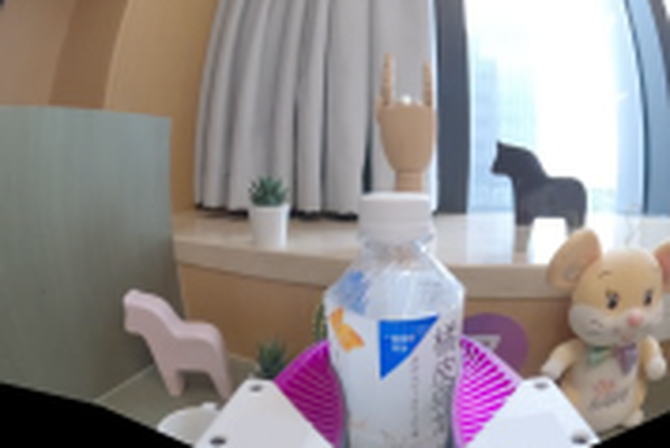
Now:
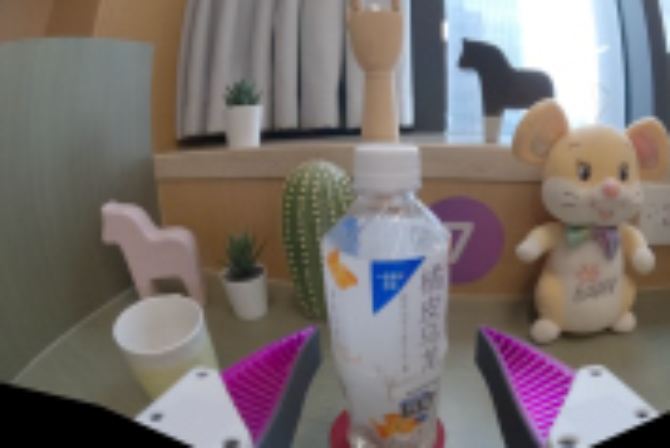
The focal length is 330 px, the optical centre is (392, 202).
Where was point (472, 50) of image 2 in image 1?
[506, 156]
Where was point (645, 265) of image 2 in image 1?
[657, 372]
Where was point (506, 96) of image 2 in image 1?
[537, 203]
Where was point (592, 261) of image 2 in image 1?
[610, 376]
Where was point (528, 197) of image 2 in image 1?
[554, 313]
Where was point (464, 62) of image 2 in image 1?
[498, 167]
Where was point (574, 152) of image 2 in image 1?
[603, 281]
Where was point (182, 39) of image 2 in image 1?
[201, 99]
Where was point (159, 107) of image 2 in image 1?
[178, 169]
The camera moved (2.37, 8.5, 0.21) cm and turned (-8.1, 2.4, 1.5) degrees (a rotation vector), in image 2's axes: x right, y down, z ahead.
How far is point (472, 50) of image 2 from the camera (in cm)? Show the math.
Same point in image 1: (506, 156)
Lens distortion: too large to triangulate
Depth ≈ 42.4 cm
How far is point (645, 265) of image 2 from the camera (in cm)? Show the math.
Same point in image 1: (657, 372)
Lens distortion: too large to triangulate
Depth ≈ 27.8 cm
